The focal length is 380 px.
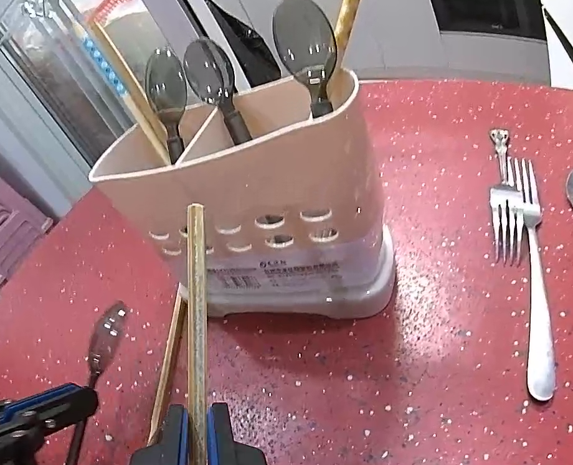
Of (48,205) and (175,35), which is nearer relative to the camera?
(175,35)

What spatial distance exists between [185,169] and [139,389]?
0.17m

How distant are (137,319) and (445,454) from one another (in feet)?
0.84

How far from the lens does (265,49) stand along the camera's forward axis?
3.473ft

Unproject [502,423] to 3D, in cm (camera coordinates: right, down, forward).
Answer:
(12.0, 8.7, 16.0)

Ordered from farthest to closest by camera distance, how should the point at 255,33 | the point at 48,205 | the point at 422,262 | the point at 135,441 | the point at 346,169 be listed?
the point at 48,205, the point at 255,33, the point at 422,262, the point at 135,441, the point at 346,169

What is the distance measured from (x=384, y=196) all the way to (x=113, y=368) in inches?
10.49

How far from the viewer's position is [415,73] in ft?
6.06

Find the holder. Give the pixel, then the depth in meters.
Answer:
(266,207), 0.191 meters

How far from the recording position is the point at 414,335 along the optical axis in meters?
0.22

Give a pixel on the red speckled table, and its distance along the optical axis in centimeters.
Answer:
[453,456], 15.6 centimeters

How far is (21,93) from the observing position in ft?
3.03

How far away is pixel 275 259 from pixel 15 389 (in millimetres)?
294

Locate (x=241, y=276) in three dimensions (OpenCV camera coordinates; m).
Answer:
(-0.028, 0.027, 0.235)

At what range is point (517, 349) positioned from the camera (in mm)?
188

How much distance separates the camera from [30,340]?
332mm

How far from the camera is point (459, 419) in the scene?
6.68 inches

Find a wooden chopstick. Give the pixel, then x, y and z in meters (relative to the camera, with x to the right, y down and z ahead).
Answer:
(196, 294), at (-0.032, 0.022, 0.134)

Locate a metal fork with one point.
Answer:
(538, 298)

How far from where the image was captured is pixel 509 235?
0.25 metres

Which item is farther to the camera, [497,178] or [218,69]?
[497,178]
